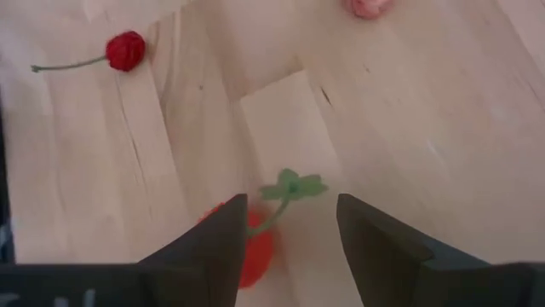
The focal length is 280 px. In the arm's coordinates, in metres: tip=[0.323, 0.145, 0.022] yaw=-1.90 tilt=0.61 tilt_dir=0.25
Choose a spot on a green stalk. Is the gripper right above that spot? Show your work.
Green stalk: pixel (61, 67)
Spot straight below the gripper: (314, 201)
Gap right in the picture ≈ -0.195 m
Gap up in the picture ≈ 0.099 m
Picture right, in the arm's axes = (cos(yaw), sin(yaw)) = (cos(-1.90), sin(-1.90)) = (-0.323, -0.946)
Picture up, in the arm's axes = (-sin(yaw), cos(yaw)) = (0.946, -0.323)
Move = gap right × picture right + gap up × picture up = -0.195 × (-0.323, -0.946) + 0.099 × (0.946, -0.323) = (0.157, 0.152) m
Target = tip + move = (0.323, 0.145) + (0.157, 0.152) = (0.480, 0.297) m
Distance to move = √(0.157² + 0.152²) = 0.219 m
Lined up (within 0.02 m)? 0.219 ≥ 0.02, so no
